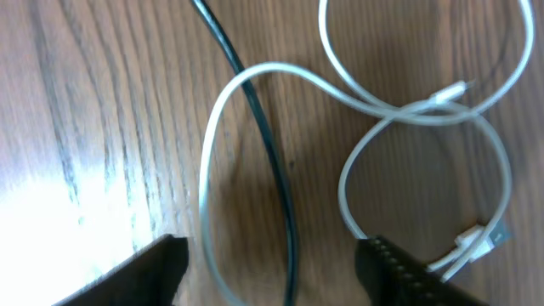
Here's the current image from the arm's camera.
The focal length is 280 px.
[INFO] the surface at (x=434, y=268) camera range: 151 mm
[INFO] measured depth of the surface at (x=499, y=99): 162 mm
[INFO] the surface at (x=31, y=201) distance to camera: 114 mm
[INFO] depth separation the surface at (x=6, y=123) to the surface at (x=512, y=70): 52 mm
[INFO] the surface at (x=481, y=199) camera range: 160 mm
